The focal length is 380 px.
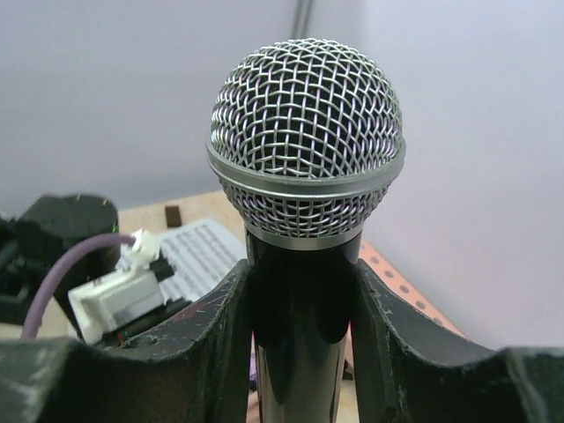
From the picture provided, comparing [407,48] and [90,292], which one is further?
[407,48]

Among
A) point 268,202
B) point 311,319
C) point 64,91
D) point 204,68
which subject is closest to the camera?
point 268,202

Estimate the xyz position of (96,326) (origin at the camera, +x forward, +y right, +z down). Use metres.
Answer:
(0.284, -0.132, 0.083)

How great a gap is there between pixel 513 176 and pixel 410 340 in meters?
0.610

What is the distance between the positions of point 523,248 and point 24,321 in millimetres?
656

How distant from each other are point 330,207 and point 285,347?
0.192 ft

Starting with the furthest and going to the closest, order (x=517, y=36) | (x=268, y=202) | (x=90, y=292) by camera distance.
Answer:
1. (x=517, y=36)
2. (x=90, y=292)
3. (x=268, y=202)

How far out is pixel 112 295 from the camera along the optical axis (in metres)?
0.261

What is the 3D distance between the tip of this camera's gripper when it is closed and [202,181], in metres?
0.883

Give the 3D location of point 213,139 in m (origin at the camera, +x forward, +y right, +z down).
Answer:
(0.096, -0.017, -0.018)

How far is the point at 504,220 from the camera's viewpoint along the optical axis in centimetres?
59.7

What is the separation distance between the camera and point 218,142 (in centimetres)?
9.4

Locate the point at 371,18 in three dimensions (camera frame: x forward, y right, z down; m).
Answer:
(0.734, 0.176, -0.378)

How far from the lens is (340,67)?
8.7 cm

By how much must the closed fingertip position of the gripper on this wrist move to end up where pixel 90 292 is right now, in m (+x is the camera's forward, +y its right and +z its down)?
(0.115, -0.136, 0.032)

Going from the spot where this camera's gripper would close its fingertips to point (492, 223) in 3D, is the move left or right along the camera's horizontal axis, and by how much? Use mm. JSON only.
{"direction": "right", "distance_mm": 347}

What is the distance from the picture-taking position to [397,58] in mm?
704

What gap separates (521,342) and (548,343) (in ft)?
0.146

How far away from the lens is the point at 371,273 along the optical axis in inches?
4.84

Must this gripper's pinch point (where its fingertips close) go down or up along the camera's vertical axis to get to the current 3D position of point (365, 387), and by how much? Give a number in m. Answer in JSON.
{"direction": "down", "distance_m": 0.026}

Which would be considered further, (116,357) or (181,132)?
(181,132)

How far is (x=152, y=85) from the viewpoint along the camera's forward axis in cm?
78.6

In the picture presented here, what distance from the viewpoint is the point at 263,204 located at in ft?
0.302

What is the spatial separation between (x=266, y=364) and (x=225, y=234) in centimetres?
71.4

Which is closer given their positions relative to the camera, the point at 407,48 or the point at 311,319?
the point at 311,319

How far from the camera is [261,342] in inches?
5.21

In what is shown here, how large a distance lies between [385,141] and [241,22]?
0.816 m
